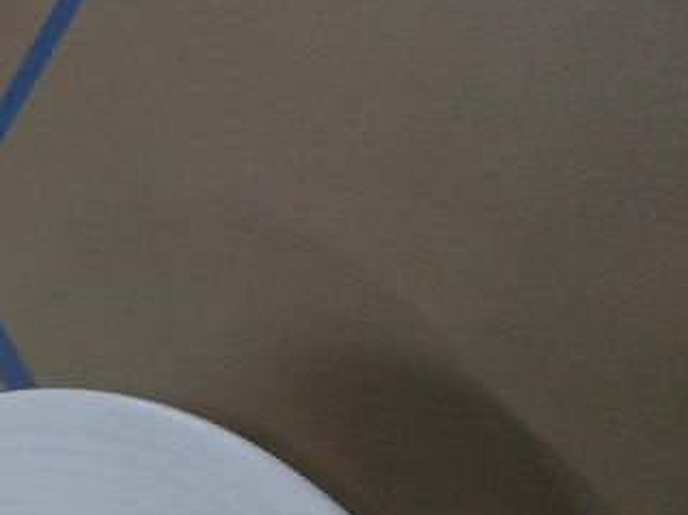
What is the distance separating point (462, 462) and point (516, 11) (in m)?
0.086

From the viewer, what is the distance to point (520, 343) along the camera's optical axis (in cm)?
18.5

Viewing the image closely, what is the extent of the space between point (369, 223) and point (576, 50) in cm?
5.2

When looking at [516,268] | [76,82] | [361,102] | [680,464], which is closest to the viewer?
[680,464]

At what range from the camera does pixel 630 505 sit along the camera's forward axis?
17.0 cm

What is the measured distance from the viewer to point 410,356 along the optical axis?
19.7 cm

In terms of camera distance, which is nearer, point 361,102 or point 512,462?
point 512,462

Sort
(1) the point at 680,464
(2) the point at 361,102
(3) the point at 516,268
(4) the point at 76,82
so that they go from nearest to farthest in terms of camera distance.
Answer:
(1) the point at 680,464
(3) the point at 516,268
(2) the point at 361,102
(4) the point at 76,82

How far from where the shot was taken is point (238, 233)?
22.7 centimetres

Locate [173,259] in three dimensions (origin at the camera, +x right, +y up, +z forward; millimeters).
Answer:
(-41, -1, 238)

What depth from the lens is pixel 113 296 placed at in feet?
0.815

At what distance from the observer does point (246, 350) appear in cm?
22.1

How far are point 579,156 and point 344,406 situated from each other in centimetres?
6.8

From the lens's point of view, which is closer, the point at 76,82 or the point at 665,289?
the point at 665,289

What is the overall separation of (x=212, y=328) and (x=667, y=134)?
0.107 metres

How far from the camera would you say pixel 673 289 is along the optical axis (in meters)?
0.171

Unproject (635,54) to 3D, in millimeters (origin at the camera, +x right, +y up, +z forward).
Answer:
(50, 35, 180)

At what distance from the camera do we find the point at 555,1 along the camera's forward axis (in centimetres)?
19.0

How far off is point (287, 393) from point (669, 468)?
0.260 feet

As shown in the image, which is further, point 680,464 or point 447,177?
point 447,177

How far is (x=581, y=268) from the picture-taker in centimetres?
18.0

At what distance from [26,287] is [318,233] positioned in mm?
100

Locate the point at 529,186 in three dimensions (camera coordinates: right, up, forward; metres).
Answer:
(0.034, 0.013, 0.188)
